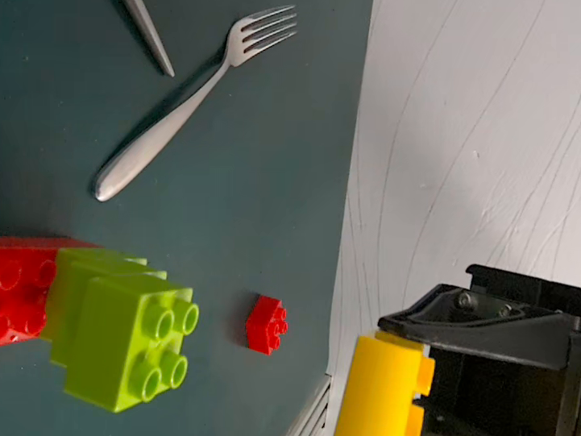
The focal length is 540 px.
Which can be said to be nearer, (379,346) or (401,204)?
(379,346)

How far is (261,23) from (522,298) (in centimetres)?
23.1

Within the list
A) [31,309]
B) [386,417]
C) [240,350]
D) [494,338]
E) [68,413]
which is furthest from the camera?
[240,350]

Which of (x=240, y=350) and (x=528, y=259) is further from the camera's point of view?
(x=528, y=259)

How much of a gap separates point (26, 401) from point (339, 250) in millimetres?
511

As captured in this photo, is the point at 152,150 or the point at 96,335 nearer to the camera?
the point at 96,335

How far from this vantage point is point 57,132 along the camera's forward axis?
0.22 meters

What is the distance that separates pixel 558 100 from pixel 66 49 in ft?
2.01

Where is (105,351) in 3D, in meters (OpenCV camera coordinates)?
(-0.053, 0.036, 0.163)

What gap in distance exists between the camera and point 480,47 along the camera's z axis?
2.203ft

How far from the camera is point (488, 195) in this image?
2.268 ft

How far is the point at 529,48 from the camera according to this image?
0.66 metres

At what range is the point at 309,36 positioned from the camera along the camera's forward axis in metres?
0.47

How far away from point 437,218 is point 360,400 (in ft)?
1.89

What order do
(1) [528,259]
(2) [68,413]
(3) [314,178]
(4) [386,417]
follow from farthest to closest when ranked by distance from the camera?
(1) [528,259], (3) [314,178], (2) [68,413], (4) [386,417]

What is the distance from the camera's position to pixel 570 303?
0.846 feet

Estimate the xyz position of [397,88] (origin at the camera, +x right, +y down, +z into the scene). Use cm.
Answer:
(14.4, -16.4, 70.9)

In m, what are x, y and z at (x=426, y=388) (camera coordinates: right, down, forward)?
(0.046, 0.053, 0.187)

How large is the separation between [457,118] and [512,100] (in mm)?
69

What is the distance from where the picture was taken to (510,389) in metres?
0.24

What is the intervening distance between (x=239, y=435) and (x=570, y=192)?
47.3 centimetres

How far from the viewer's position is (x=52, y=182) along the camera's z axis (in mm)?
221

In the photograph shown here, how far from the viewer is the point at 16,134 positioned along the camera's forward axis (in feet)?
0.66
